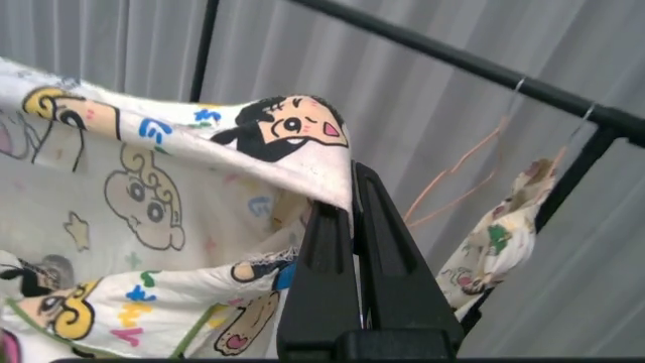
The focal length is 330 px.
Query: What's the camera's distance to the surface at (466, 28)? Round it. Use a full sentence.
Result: In camera coordinates, the surface at (466, 28) has a depth of 96 cm.
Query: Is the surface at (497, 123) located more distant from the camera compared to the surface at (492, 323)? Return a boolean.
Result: False
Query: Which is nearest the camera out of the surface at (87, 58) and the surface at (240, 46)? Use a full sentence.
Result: From the camera's viewpoint, the closer of the surface at (87, 58) and the surface at (240, 46) is the surface at (240, 46).
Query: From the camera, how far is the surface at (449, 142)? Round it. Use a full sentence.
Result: From the viewpoint of this photo, the surface at (449, 142) is 106 cm away.
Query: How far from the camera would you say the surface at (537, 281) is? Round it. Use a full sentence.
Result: The camera is separated from the surface at (537, 281) by 107 cm.
